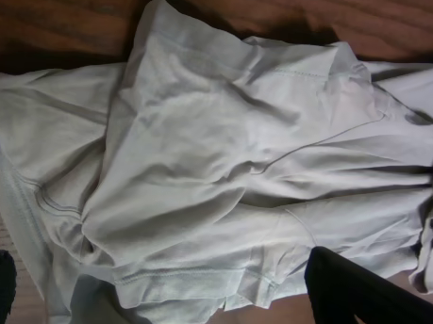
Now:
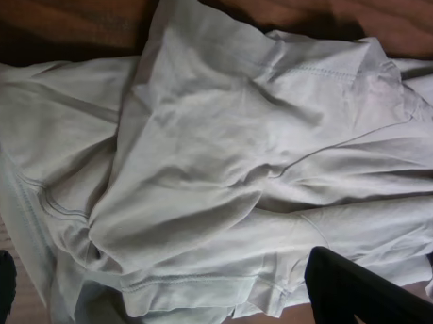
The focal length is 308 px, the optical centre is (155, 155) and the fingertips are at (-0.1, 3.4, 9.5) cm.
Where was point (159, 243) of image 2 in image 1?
[148, 237]
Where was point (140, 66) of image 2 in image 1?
[126, 72]
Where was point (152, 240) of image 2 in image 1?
[141, 234]
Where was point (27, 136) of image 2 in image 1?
[24, 138]
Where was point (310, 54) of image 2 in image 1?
[284, 57]
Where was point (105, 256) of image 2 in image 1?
[98, 250]
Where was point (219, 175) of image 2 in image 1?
[202, 172]
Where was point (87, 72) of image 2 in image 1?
[77, 79]
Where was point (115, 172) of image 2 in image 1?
[105, 170]
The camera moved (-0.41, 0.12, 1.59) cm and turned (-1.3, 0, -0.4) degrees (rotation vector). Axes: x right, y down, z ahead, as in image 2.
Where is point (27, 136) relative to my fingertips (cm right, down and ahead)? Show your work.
Match in image 1: (24, 138)
Lens distortion: small
With the camera's turn undone = (24, 138) rotated by (1.3, 0, 0.4) degrees = (24, 130)
Disparity in y = 130 - 136 = -6 px, too small to triangulate
Depth: about 16.4 cm
Right of the camera = (x - centre x) * depth / focal length = (27 - 155) * 16.4 / 308 = -6.8 cm
Down from the camera = (y - centre y) * depth / focal length = (136 - 155) * 16.4 / 308 = -1.0 cm
Offset = (right, down, depth) - fingertips = (-6.8, -1.0, 16.4) - (-0.1, 3.4, 9.5) = (-6.7, -4.4, 6.9) cm
Between the fingers? no
